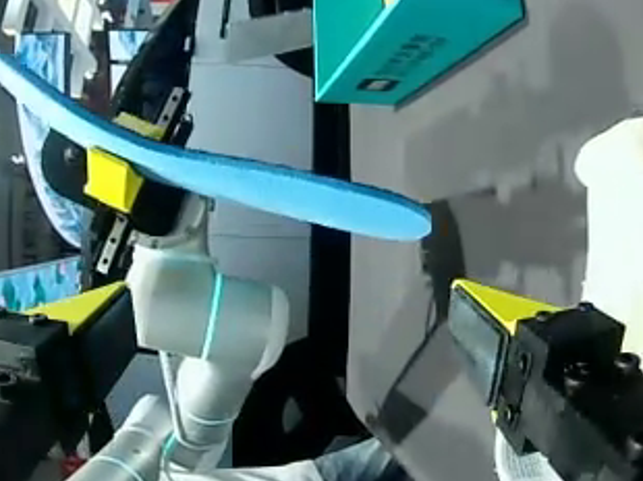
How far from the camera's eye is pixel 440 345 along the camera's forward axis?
23.06 inches

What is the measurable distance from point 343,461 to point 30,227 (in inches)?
264.93

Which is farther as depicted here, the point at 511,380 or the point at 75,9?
the point at 75,9

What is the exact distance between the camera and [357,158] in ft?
3.051

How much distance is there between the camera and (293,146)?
103.20 inches

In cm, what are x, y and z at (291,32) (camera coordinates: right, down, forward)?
(-5.5, -39.5, 77.1)

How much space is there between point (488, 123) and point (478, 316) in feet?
1.392

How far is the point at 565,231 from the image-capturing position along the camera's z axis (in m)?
0.354

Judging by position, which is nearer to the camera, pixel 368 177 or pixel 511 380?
pixel 511 380

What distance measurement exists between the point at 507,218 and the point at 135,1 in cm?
707.3

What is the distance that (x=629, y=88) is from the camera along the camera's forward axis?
0.263m

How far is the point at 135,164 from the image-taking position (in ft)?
0.604

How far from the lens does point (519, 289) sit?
0.422m

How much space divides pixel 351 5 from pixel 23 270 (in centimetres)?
725.5

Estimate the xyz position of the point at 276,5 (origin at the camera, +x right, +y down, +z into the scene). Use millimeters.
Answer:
(-281, -1507, 2536)

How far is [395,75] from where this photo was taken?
55.7 cm

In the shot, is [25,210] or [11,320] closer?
[11,320]

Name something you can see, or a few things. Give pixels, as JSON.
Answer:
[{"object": "insole", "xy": [222, 177]}]
